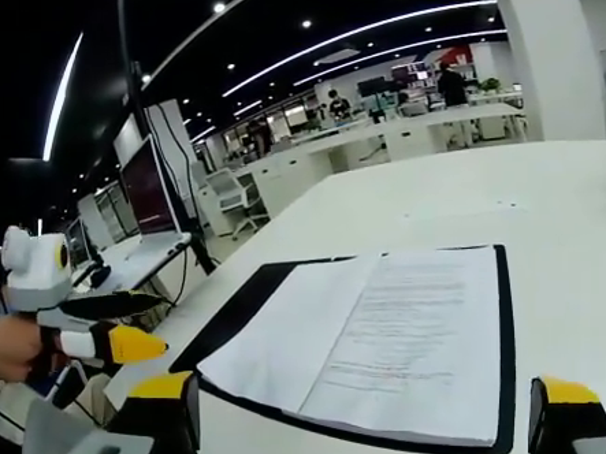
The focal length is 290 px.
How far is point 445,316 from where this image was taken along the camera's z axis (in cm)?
27.6

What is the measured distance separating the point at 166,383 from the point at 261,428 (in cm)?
22.2

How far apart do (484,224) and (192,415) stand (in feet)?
1.652

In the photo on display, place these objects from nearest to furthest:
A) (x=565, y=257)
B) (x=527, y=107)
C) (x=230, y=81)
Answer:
(x=565, y=257), (x=527, y=107), (x=230, y=81)

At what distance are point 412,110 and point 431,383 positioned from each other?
159.95 inches

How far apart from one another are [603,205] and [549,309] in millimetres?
327

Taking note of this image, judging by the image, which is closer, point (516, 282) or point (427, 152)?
point (516, 282)

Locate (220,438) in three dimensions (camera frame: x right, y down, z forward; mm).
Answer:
(-105, 228, 252)

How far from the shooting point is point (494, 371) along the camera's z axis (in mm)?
188

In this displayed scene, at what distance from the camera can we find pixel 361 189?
2.949 feet

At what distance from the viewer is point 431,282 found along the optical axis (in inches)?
13.38

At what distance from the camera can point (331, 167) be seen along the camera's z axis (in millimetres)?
3086

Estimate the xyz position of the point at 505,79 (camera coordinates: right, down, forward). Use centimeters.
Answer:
(432.4, -356.1, 476.6)

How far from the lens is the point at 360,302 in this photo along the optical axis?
0.365 m

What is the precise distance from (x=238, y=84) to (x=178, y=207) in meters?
5.727

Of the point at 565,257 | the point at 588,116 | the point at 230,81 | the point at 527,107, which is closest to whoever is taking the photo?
the point at 565,257

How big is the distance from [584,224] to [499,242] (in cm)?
16.7

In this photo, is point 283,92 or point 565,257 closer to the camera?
point 565,257

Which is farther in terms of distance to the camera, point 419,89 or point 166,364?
point 419,89

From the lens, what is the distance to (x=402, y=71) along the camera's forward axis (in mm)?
4292

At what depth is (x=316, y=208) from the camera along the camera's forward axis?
2.898 ft

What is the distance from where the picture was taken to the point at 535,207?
1.347 ft

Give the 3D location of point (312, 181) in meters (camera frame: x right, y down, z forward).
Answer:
(0.084, -0.439, 2.753)
